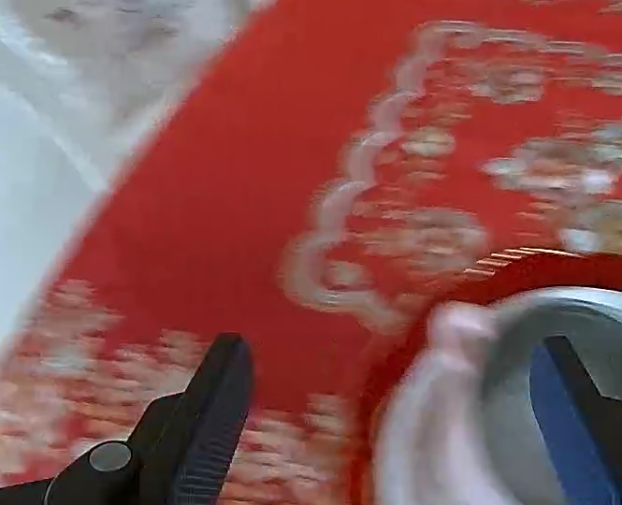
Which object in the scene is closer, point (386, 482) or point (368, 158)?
point (386, 482)

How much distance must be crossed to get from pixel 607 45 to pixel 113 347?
42.5 cm

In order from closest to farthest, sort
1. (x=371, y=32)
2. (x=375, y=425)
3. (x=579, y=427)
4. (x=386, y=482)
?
(x=579, y=427) < (x=386, y=482) < (x=375, y=425) < (x=371, y=32)

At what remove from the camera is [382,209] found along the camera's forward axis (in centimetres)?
35.7

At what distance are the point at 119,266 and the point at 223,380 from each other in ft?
0.975

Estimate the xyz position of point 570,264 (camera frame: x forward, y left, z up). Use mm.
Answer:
(256, -123, -7)

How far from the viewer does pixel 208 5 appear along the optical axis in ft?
2.480

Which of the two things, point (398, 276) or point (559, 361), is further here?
point (398, 276)

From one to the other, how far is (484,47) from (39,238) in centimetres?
138.5

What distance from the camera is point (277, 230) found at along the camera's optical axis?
1.203 feet

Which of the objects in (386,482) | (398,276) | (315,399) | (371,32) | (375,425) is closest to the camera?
(386,482)

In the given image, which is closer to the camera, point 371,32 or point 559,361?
point 559,361

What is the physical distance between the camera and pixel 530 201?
0.334m

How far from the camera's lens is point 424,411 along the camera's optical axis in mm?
218

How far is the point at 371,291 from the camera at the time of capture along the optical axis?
32.8 cm

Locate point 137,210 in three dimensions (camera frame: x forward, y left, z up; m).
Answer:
(0.404, 0.126, 0.028)

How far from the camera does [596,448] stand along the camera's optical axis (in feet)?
0.262

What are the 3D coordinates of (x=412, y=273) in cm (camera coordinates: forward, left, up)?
(32.8, -5.8, -1.2)

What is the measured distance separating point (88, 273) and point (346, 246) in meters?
0.183

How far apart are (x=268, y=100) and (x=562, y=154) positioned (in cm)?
22.3

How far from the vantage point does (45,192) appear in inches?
61.75

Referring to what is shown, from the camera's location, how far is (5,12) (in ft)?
1.953

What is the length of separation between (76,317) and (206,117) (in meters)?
0.184
